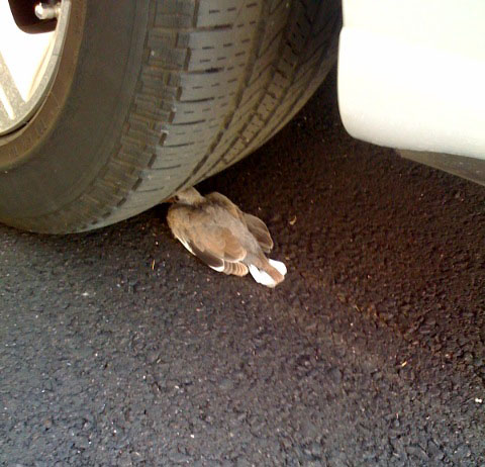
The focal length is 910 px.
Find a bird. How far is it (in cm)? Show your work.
Pixel: (224, 236)
Endpoints: (170, 198), (284, 278)
Size in the image = sqrt((284 - 170)**2 + (278 - 198)**2) = 139 px
Physical size ~ 17.0 cm
Depth = focal length * physical size / size in the image = 910 * 17.0 / 139 = 111.3 cm
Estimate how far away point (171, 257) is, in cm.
110.9
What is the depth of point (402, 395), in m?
0.990
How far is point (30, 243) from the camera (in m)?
1.100
